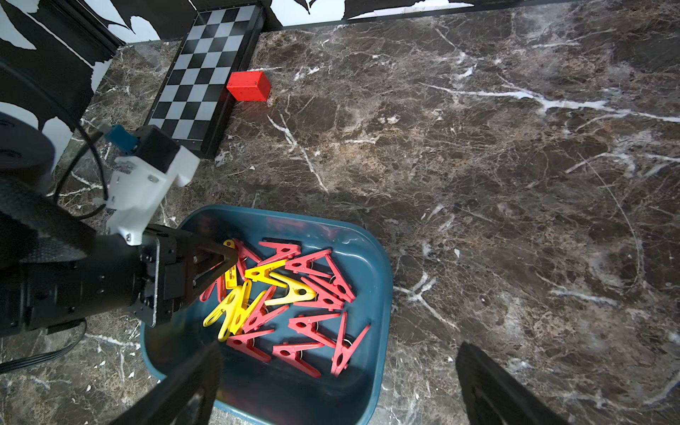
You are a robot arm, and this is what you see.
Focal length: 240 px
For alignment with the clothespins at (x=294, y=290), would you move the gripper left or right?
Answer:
Relative to my fingers, the clothespins at (x=294, y=290) is on my left.
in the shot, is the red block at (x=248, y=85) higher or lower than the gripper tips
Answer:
The red block at (x=248, y=85) is higher in the shot.
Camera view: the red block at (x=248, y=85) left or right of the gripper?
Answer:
To line up with the red block at (x=248, y=85), the gripper must shift left.
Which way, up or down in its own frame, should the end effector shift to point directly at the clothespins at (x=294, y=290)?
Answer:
In gripper coordinates, pointing straight at the clothespins at (x=294, y=290) requires the gripper to move down.
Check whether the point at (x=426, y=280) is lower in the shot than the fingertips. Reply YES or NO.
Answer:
NO.
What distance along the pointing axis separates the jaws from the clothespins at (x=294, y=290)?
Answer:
In the pointing direction, the distance still to close between the jaws and the clothespins at (x=294, y=290) is 144 mm.
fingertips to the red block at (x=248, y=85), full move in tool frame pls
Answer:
The hand-frame displacement from the fingertips to the red block at (x=248, y=85) is 137 mm left, 95 mm up and 346 mm forward.
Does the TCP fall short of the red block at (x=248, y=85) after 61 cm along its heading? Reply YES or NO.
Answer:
NO
